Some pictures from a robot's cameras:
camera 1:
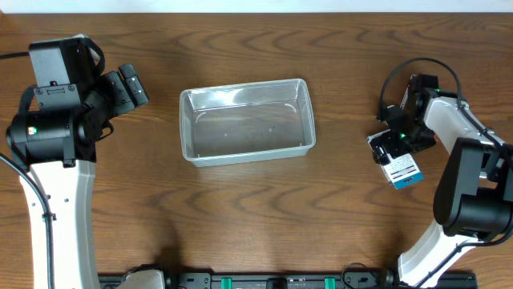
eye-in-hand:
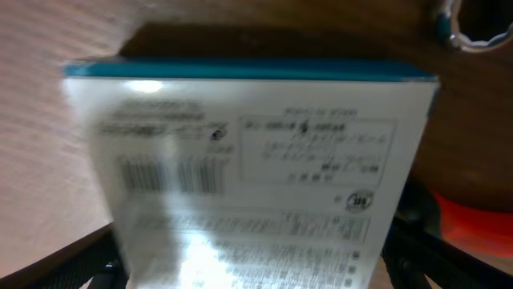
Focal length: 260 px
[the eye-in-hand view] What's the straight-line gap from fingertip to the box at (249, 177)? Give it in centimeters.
4.0

